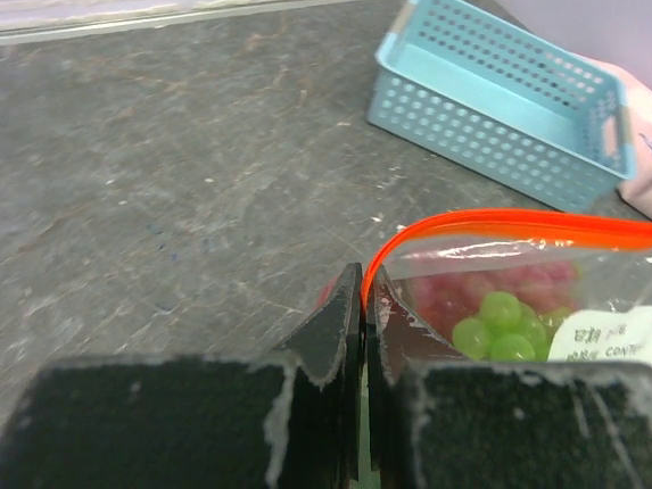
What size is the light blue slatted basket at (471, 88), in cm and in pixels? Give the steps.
Actual size ≈ 29.5 cm
Edge pixels: (381, 45), (635, 163)
Size in the image = √((635 − 381)² + (163 − 45)²) = 280 px
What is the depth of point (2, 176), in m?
0.35
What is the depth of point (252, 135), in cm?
44.6
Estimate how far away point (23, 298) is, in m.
0.30
